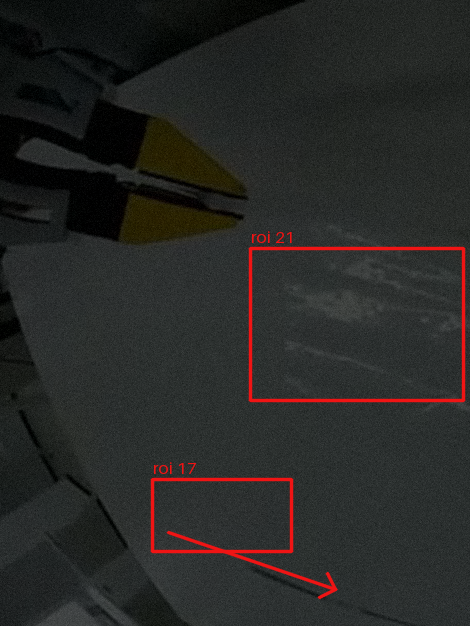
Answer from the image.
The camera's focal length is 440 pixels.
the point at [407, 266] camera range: 22.6 cm
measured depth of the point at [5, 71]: 14.2 cm
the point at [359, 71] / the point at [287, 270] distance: 13.4 cm
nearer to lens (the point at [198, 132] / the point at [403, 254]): The point at [403, 254]
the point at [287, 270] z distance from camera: 28.3 cm
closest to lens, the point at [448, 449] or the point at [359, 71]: The point at [359, 71]
